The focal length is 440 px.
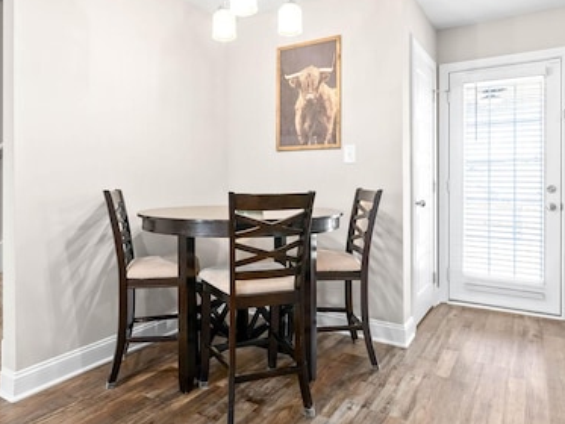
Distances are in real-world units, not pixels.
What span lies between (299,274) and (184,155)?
1.48 m

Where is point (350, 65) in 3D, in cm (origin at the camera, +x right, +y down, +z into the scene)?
(46, -101, 301)

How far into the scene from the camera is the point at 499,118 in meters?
3.61

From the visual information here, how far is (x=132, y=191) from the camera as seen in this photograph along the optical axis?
275cm

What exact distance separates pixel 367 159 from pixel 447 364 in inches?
52.0

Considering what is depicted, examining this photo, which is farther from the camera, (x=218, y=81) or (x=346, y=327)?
(x=218, y=81)

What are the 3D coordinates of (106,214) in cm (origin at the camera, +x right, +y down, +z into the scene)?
(-104, 1, 257)

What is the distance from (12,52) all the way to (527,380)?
3119mm

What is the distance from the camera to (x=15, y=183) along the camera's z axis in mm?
2085

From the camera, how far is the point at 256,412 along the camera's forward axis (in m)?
2.07

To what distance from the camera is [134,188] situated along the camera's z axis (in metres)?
2.76

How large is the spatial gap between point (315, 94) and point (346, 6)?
2.05 ft

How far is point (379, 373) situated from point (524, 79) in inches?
99.8

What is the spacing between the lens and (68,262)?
93.7 inches

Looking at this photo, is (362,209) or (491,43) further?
(491,43)

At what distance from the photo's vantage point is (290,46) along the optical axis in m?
3.20

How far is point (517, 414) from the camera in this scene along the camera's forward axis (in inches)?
84.4

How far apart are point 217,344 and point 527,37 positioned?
129 inches

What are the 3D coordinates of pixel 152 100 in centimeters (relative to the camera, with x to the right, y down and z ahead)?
(-86, -74, 284)

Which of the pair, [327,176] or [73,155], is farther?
[327,176]

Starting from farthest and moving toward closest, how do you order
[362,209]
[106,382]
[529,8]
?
[529,8] > [362,209] > [106,382]

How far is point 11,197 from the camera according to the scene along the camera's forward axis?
210 centimetres

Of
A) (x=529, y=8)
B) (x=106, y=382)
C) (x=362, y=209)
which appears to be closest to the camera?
(x=106, y=382)
